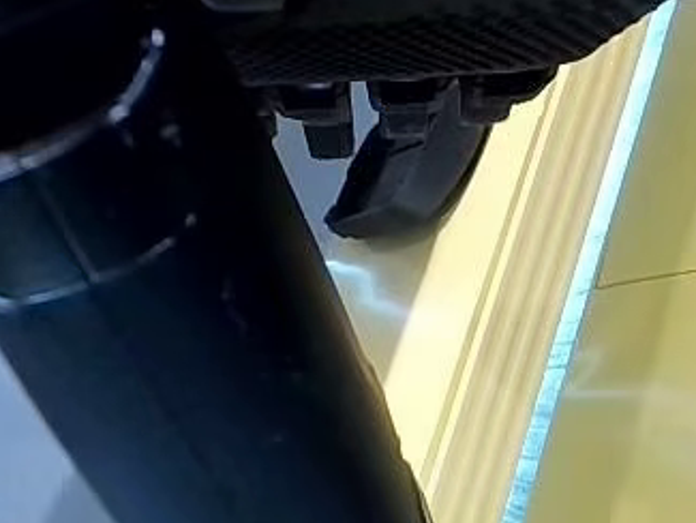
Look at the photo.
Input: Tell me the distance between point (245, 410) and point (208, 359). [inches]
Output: It's about 0.3 inches.
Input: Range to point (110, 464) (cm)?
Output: Point (110, 464) sits about 6.8 centimetres away.
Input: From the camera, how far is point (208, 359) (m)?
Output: It's roughly 0.064 metres from the lens.
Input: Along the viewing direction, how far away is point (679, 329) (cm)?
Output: Somewhere near 75.1 centimetres.
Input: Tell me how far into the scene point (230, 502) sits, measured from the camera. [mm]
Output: About 71 millimetres from the camera.
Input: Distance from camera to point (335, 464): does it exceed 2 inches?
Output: Yes
